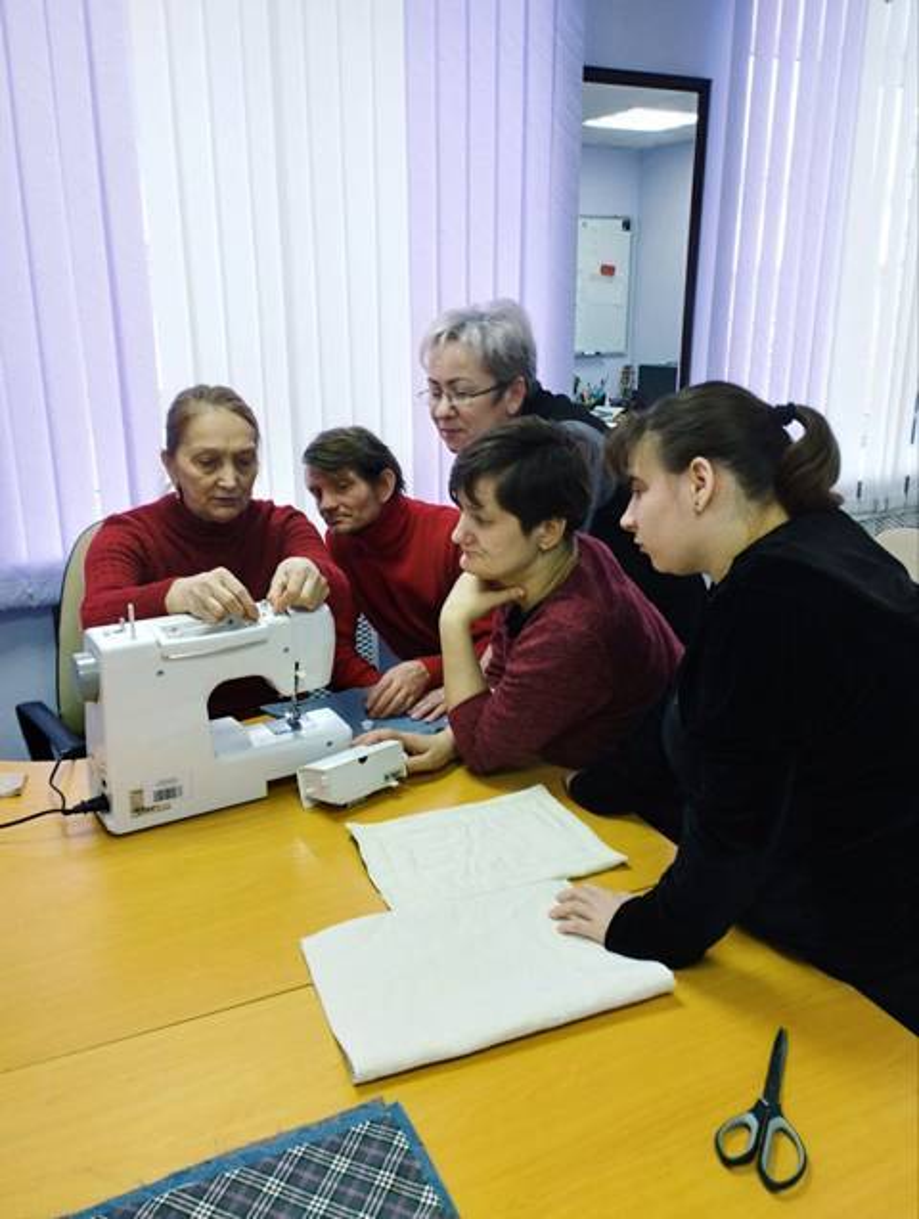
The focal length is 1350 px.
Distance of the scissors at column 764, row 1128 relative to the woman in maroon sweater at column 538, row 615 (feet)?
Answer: 2.6
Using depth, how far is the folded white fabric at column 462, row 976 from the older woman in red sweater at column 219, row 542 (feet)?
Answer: 3.6
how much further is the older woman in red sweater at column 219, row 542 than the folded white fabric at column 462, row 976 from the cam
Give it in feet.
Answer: 2.8
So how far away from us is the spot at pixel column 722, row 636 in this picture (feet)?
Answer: 4.9
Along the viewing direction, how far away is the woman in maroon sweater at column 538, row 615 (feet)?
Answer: 6.3
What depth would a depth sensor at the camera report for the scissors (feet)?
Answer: 4.4
